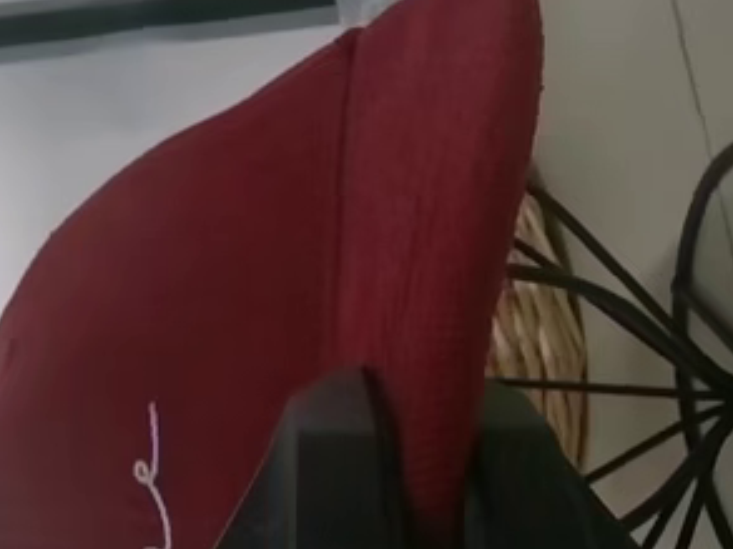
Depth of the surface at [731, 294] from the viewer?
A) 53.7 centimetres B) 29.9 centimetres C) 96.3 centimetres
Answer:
B
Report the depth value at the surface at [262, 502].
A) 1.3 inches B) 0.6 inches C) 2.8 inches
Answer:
C
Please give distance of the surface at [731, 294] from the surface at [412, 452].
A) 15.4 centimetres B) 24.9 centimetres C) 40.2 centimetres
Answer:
B
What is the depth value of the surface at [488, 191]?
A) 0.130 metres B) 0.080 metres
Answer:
B
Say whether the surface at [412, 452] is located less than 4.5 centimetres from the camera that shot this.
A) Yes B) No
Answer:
B
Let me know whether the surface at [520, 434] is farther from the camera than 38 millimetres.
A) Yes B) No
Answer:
A
